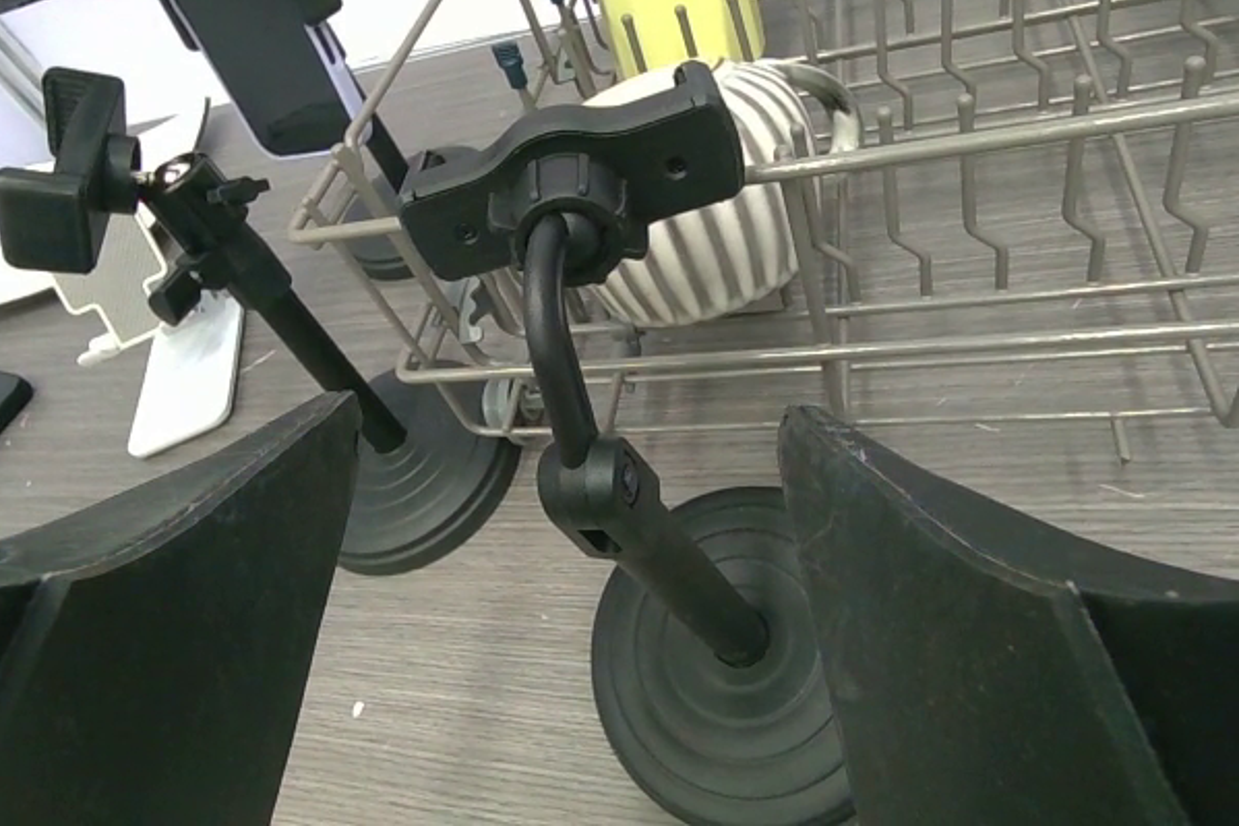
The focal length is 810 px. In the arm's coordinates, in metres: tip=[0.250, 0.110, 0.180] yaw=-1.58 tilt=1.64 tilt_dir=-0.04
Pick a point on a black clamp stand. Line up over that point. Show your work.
Black clamp stand: at (712, 700)
Going straight down, the gripper lands at: (589, 463)
Offset right in the image ≈ -0.010 m, after correcting for the viewing angle (in raw pixels, the point is right of the landing spot)
Offset up in the image ≈ 0.003 m
Image right, in the arm's axes = (cos(yaw), sin(yaw)) = (cos(-1.58), sin(-1.58)) = (-0.009, -1.000)
Image up, in the arm's axes = (-sin(yaw), cos(yaw)) = (1.000, -0.009)
Move = offset right × image right + offset up × image up = -0.010 × (-0.009, -1.000) + 0.003 × (1.000, -0.009) = (0.003, 0.010) m
Target = tip + move = (0.250, 0.110) + (0.003, 0.010) = (0.253, 0.120) m
Length of the move = √(0.003² + 0.010²) = 0.010 m
Lined up already (within 0.02 m)? 0.010 < 0.02, so yes
